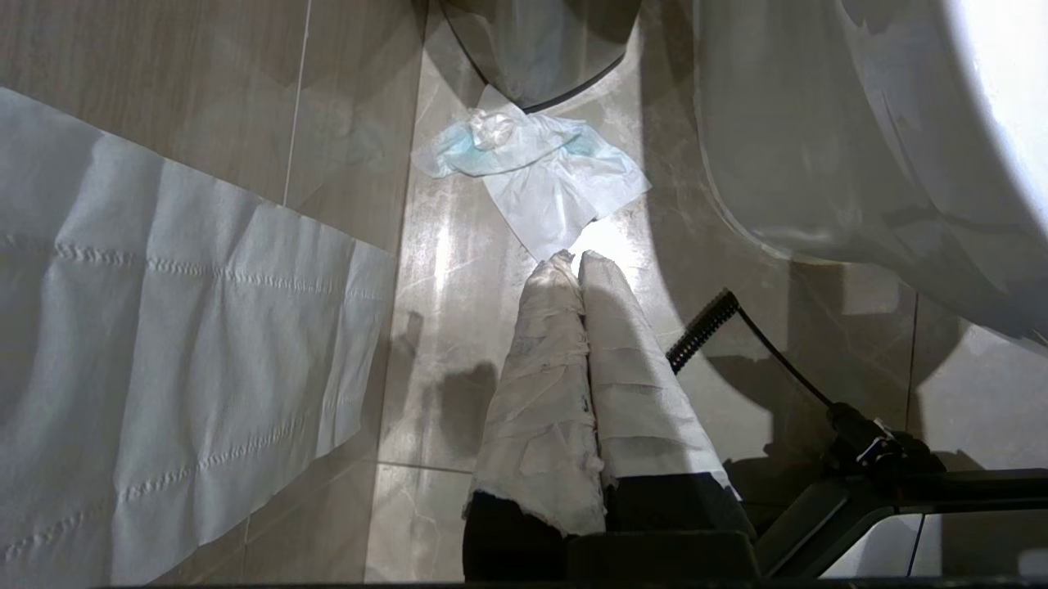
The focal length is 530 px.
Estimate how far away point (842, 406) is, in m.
0.505
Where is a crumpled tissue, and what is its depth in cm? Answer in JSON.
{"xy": [533, 164], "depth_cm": 63.4}
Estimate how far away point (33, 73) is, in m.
0.184
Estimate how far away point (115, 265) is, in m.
0.114
